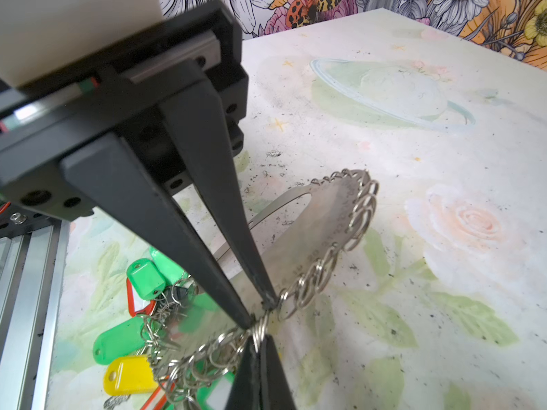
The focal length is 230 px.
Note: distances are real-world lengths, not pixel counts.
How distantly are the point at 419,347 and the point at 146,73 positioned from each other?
0.730 feet

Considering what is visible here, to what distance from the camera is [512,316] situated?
0.182 m

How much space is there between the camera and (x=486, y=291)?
7.63 inches

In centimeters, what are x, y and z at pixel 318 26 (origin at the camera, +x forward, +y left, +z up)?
(56.7, -10.1, 38.9)

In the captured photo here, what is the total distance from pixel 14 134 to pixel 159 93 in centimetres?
4.3

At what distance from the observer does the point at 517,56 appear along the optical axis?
0.465 metres

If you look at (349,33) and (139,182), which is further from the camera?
(349,33)

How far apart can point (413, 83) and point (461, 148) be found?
0.499 ft

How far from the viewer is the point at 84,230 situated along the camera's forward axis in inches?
9.18

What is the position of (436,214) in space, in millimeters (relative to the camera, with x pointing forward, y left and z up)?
(240, -160, -10)

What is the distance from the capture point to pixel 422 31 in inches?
20.69

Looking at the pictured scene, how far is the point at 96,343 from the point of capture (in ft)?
0.537

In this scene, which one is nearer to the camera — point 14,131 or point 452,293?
point 14,131

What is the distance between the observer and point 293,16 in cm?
60.0

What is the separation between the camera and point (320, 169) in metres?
0.281

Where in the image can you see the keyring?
(314, 227)

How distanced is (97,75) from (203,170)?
0.144ft

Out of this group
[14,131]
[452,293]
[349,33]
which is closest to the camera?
[14,131]
